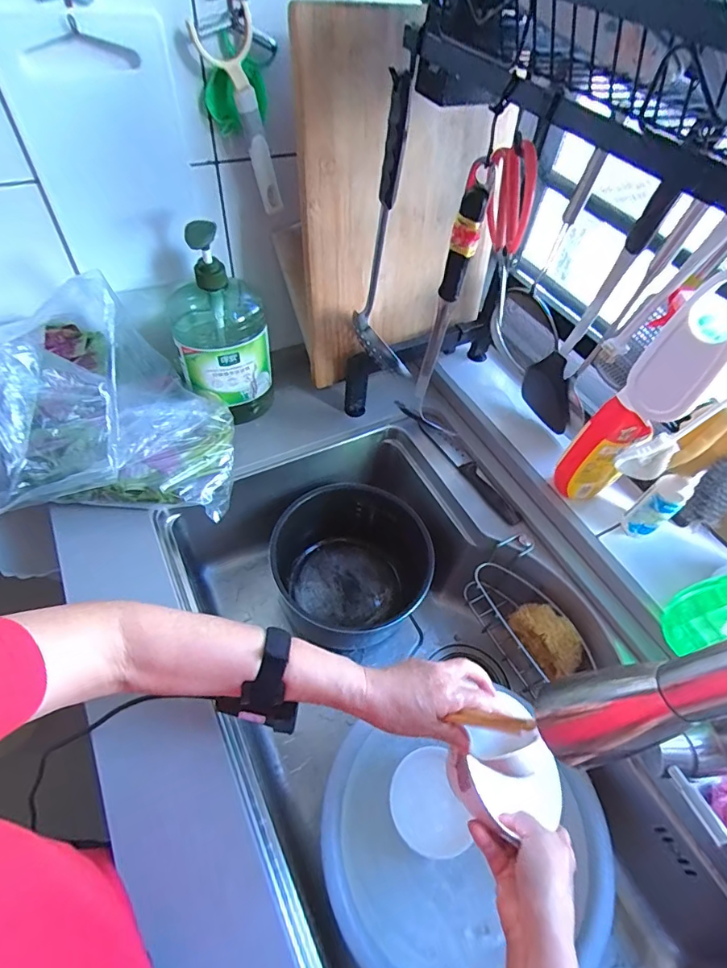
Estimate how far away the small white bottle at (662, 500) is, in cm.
57.5
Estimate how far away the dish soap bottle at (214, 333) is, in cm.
64.0
